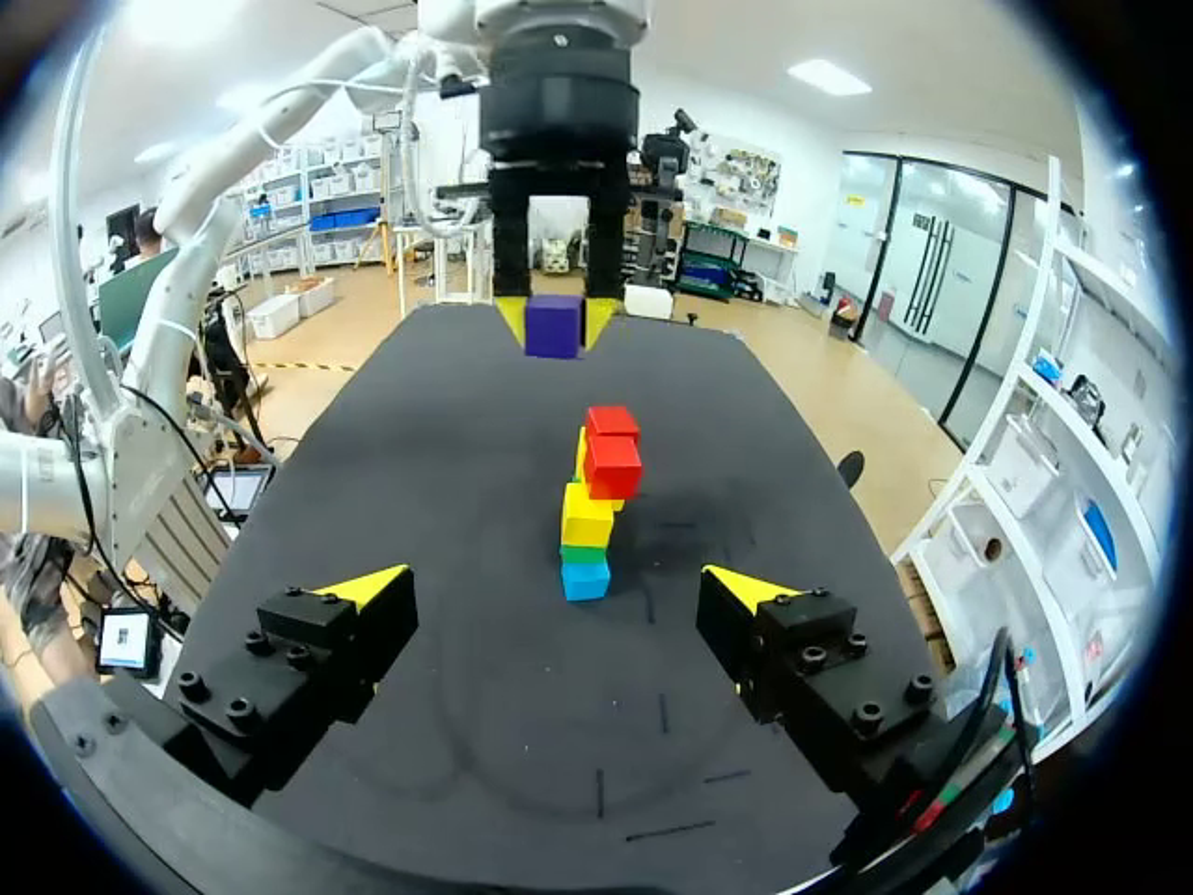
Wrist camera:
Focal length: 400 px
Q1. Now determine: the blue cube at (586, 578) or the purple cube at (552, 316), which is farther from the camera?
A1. The farther one is the blue cube.

